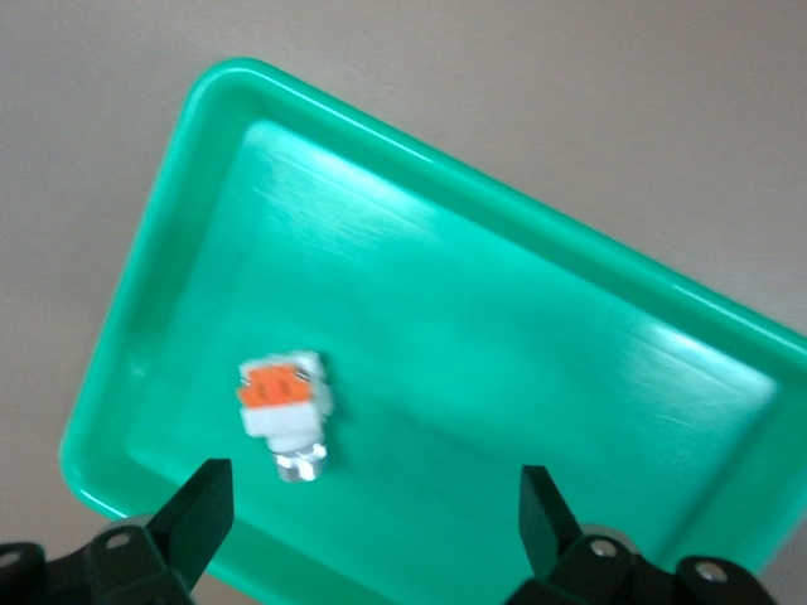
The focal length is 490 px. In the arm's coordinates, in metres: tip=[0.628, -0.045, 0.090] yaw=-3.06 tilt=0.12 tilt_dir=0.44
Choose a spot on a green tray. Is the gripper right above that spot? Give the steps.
Green tray: at (494, 339)
Spot straight below the gripper: (408, 402)
Offset right in the image ≈ 0.045 m
Offset up in the image ≈ 0.033 m
Image right, in the arm's axes = (cos(yaw), sin(yaw)) = (cos(-3.06), sin(-3.06)) = (-0.997, -0.082)
Image up, in the arm's axes = (-sin(yaw), cos(yaw)) = (0.082, -0.997)
Move = offset right · image right + offset up · image up = 0.045 · (-0.997, -0.082) + 0.033 · (0.082, -0.997) = (-0.042, -0.037) m
Goal = tip + move = (0.628, -0.045) + (-0.042, -0.037) = (0.586, -0.082) m
Length of the move = √((-0.042)² + (-0.037)²) = 0.056 m
Lined up (within 0.02 m)? 0.056 ≥ 0.02, so no
